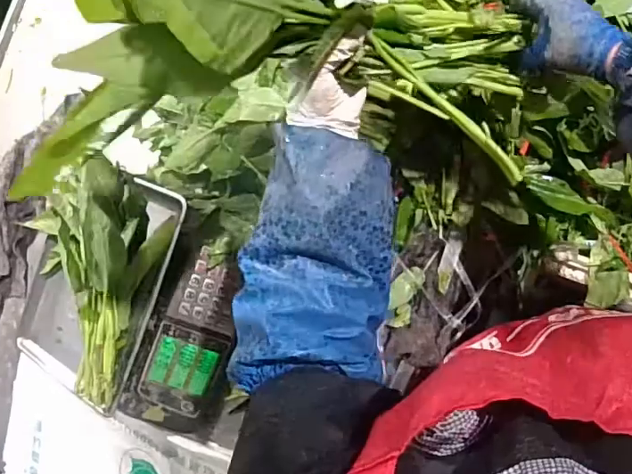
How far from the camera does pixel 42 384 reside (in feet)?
3.073

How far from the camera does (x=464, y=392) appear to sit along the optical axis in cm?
27.3

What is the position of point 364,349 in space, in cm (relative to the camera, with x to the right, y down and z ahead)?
(4.2, 9.0, 44.2)

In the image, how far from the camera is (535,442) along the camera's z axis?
9.27 inches

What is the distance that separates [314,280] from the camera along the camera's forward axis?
1.435 feet

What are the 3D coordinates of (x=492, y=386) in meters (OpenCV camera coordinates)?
(0.095, 0.076, 0.267)

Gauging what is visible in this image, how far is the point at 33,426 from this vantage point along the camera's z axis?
928 mm

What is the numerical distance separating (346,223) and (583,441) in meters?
0.251

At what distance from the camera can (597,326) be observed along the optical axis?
0.982 ft

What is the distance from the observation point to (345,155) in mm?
434

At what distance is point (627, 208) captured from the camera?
696mm

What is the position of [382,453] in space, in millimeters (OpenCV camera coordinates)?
(42, 118, 289)

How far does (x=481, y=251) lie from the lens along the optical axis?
73.7 cm
